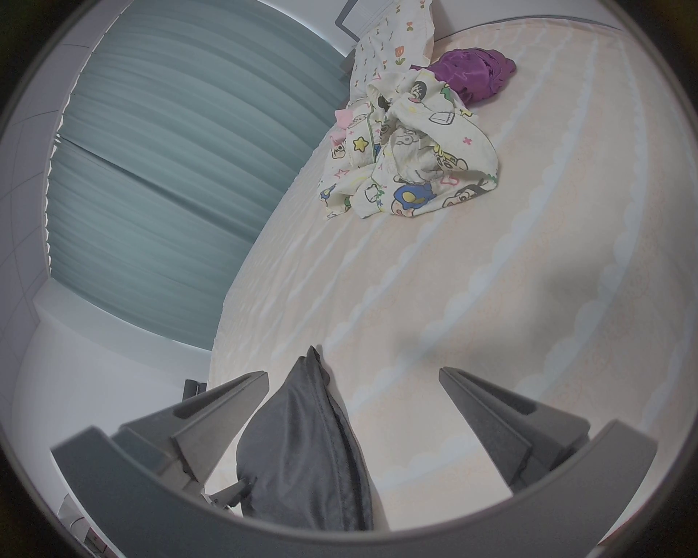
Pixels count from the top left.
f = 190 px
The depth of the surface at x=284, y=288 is 40.2 centimeters.
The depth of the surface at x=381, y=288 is 19.6 centimeters.
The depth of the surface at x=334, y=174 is 29.9 centimeters.
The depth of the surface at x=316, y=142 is 123.1 centimeters.
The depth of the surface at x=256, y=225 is 144.5 centimeters.
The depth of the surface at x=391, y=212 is 21.1 centimeters.
